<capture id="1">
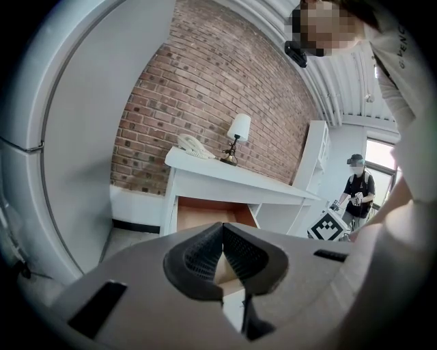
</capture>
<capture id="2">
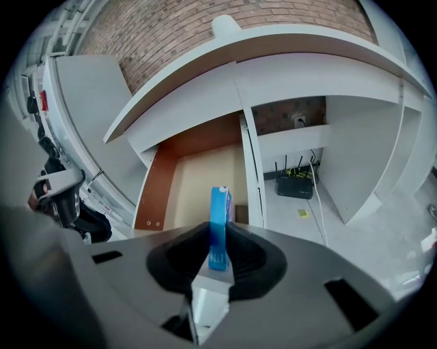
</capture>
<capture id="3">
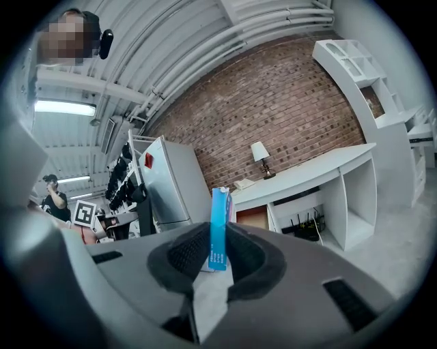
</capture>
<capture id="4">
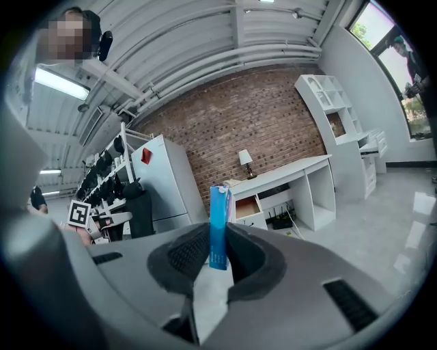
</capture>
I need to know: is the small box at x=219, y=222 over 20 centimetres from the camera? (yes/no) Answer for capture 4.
no
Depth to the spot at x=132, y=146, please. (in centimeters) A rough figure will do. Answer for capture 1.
The estimated depth of the spot at x=132, y=146 from the camera is 55 centimetres.
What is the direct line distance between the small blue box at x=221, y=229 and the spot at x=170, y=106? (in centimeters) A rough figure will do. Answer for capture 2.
The segment joining the small blue box at x=221, y=229 and the spot at x=170, y=106 has a length of 21 centimetres.
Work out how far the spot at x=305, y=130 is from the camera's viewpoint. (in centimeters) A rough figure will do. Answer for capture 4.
From the lens, the spot at x=305, y=130 is about 121 centimetres away.
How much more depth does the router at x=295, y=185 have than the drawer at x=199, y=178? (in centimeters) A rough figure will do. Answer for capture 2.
From the viewpoint, the router at x=295, y=185 is farther than the drawer at x=199, y=178 by approximately 33 centimetres.
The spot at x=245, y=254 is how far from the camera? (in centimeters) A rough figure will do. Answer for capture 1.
Looking through the camera, the spot at x=245, y=254 is about 7 centimetres away.
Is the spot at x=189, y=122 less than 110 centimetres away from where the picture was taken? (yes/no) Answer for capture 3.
no
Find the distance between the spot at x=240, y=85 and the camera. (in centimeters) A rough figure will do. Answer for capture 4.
From the lens, the spot at x=240, y=85 is about 134 centimetres away.
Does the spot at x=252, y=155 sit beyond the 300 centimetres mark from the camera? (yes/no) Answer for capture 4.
no
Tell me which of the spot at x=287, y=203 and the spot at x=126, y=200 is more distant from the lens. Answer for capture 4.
Of the two, the spot at x=287, y=203 and the spot at x=126, y=200, the farther is the spot at x=287, y=203.
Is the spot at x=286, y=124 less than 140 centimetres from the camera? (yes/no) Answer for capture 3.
yes
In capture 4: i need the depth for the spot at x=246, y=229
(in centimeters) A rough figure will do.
The spot at x=246, y=229 appears at a camera distance of 9 centimetres.
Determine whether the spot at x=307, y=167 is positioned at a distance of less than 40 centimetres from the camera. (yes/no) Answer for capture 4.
no
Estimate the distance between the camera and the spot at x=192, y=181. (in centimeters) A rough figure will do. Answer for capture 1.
The spot at x=192, y=181 is at a depth of 23 centimetres.
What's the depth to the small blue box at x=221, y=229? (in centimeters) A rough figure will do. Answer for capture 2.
The range from the camera to the small blue box at x=221, y=229 is 11 centimetres.
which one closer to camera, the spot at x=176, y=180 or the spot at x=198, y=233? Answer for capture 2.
Of the spot at x=176, y=180 and the spot at x=198, y=233, the shallower in depth is the spot at x=198, y=233.
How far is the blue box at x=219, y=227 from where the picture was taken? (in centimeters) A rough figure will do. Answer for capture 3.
The distance from the camera to the blue box at x=219, y=227 is 11 centimetres.
